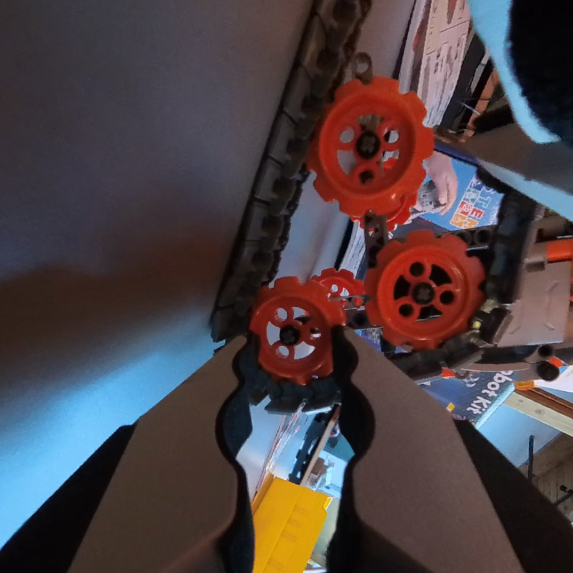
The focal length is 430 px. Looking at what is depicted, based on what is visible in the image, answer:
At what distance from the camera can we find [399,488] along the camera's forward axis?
2.82 inches

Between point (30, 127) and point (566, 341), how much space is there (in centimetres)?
18.6

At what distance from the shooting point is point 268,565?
536mm

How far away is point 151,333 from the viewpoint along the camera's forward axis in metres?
0.113

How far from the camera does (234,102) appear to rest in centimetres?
11.2

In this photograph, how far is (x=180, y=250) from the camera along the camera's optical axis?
11.2 cm

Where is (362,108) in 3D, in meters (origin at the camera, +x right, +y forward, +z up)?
(0.024, 0.143, 0.050)

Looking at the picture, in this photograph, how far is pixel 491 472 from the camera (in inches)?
2.94

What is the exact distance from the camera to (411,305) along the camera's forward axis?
0.489 feet

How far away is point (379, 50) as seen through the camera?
213 millimetres

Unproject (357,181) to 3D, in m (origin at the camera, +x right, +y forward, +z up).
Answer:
(0.023, 0.145, 0.030)

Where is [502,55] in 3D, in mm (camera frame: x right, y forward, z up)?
(36, 80, 36)

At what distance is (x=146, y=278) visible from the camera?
10.2 cm
